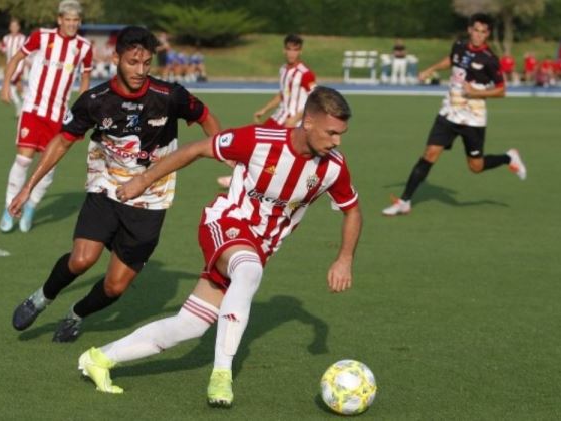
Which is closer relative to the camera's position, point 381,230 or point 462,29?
point 381,230

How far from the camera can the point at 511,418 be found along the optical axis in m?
5.89

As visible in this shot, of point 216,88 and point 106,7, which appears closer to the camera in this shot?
point 216,88

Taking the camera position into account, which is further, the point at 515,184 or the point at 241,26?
the point at 241,26

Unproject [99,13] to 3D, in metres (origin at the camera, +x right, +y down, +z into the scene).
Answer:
(-8.99, -9.79, 59.05)

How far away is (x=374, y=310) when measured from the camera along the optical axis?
27.5 ft

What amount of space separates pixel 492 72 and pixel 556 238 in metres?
2.34

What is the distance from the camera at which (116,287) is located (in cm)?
708

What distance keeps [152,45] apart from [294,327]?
2.20 meters

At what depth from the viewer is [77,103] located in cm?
701

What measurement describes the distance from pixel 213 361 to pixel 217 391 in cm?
103

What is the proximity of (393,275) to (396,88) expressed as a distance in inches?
1440

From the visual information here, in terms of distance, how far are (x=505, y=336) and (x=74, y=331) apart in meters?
2.74

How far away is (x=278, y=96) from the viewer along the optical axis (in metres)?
15.3

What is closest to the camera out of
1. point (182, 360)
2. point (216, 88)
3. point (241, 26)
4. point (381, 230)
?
point (182, 360)

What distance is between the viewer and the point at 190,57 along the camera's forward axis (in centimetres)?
4967

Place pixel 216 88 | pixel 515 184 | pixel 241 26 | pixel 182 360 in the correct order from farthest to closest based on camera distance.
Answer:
pixel 241 26
pixel 216 88
pixel 515 184
pixel 182 360

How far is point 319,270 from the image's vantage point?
9924mm

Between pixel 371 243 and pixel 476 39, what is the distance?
9.85ft

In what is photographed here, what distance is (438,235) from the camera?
11.9 m

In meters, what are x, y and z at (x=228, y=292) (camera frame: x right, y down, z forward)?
(-0.26, 0.41, 5.86)

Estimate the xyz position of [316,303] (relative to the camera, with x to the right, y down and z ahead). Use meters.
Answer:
(0.26, 0.67, 8.59)

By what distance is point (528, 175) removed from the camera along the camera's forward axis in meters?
17.3
